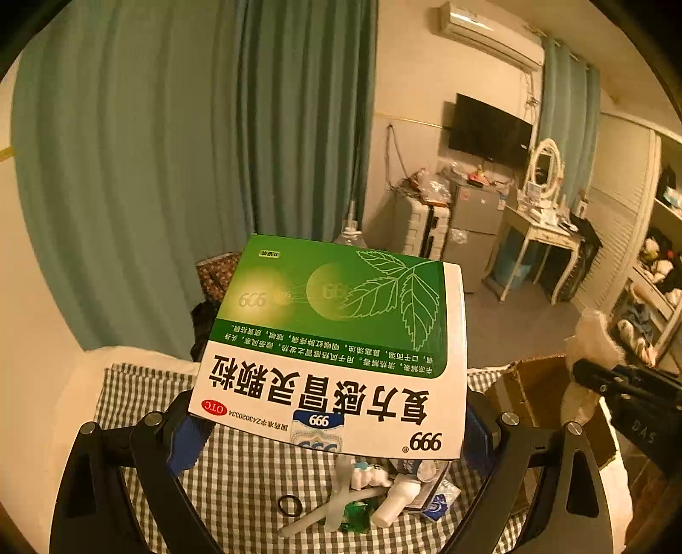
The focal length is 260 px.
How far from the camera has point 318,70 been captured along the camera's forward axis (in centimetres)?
130.9

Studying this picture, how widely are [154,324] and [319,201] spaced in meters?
1.42

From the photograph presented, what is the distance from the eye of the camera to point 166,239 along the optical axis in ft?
3.05

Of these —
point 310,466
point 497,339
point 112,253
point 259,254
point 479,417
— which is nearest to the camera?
point 479,417

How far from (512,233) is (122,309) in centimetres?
242.3

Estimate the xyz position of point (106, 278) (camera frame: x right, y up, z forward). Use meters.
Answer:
(-0.708, 0.043, 0.606)

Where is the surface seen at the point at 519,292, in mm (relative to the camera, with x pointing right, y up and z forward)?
(1657, -9, 1867)

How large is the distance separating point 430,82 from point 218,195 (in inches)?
64.23

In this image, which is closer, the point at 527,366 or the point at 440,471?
the point at 440,471

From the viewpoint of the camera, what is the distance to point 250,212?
6.063 feet

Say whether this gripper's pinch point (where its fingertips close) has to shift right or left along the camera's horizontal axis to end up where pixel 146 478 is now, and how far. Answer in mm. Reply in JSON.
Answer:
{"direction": "left", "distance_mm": 49}

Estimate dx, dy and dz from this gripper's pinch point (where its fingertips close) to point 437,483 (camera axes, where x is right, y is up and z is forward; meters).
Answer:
(0.164, -0.258, 0.167)

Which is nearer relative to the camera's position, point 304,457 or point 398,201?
point 304,457

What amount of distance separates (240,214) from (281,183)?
0.38 m

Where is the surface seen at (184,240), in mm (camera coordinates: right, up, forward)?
(-717, 255, 1135)

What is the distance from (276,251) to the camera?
0.341ft

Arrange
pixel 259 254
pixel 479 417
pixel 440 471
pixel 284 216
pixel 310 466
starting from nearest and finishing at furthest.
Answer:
1. pixel 479 417
2. pixel 259 254
3. pixel 440 471
4. pixel 310 466
5. pixel 284 216

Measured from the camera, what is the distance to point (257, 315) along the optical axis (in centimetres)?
8.9

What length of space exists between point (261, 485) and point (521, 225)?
203.1 cm

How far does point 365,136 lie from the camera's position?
5.056 ft

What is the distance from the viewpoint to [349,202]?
72.58 inches

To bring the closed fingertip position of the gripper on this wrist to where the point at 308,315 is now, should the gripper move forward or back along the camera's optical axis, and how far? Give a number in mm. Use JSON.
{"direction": "back", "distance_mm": 41}

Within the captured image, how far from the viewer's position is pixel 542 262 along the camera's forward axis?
1.89 m

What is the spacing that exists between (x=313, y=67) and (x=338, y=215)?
1145mm

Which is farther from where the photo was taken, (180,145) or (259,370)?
(180,145)

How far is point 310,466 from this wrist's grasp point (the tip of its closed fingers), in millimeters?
351

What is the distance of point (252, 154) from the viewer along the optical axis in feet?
5.34
